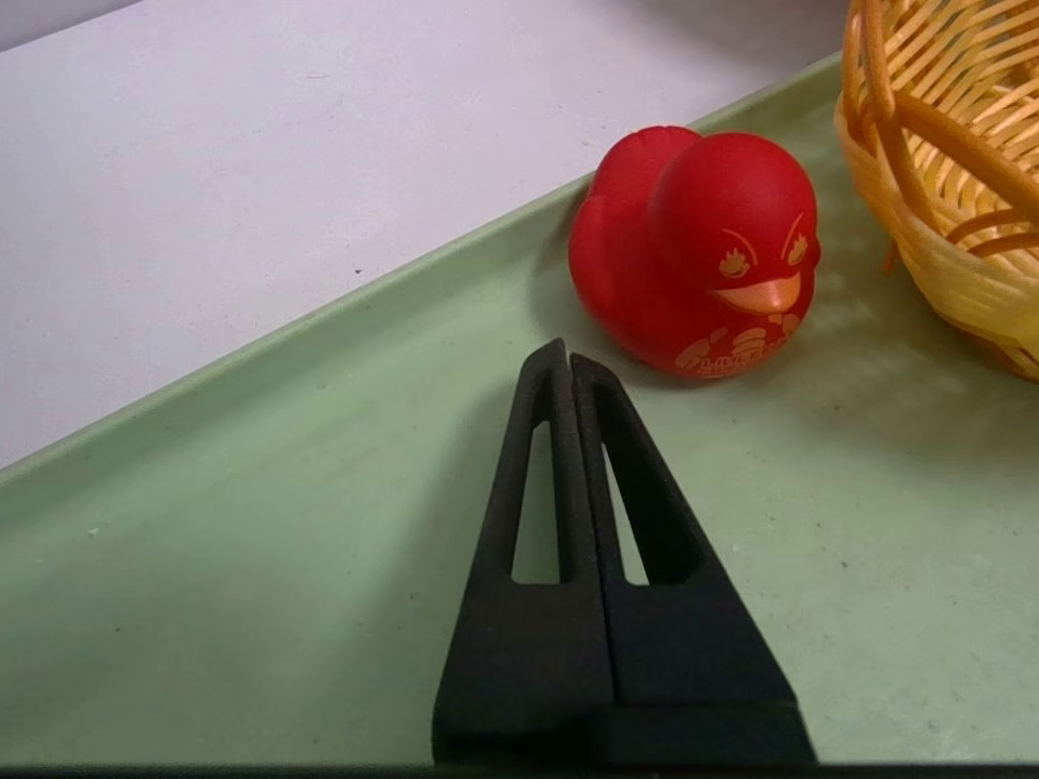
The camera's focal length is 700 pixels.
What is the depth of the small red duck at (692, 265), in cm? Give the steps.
True size ≈ 4.0 cm
Edge pixels: (682, 375), (705, 136)
Apparent size = √((705 − 682)² + (375 − 136)²) = 240 px
Distance = focal length × true size ÷ apparent size = 700 × 4.0 ÷ 240 = 11.7 cm
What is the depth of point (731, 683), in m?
0.09
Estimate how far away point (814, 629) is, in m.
0.11
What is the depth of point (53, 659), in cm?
11.4
